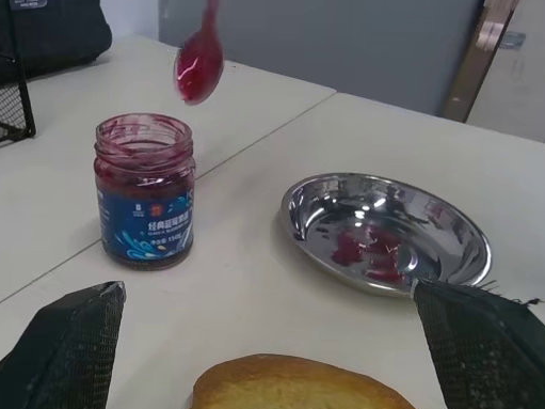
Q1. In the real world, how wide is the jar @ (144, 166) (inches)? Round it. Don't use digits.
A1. two inches

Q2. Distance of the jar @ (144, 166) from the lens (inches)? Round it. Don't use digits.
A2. nine inches

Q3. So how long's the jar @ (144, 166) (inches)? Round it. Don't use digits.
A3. four inches

